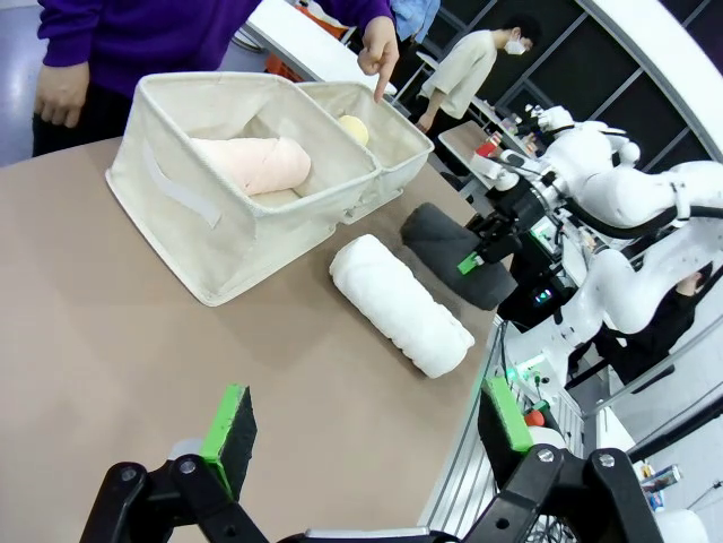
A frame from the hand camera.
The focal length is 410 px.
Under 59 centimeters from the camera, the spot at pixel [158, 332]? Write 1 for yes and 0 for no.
1
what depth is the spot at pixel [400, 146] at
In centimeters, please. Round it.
approx. 82 centimeters
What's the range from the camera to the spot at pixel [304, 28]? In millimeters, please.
approx. 1420 millimeters
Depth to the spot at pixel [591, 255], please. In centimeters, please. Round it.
approx. 247 centimeters
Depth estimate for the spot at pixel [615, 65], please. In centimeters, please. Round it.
approx. 331 centimeters
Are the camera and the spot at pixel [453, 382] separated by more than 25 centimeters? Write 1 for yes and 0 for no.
1
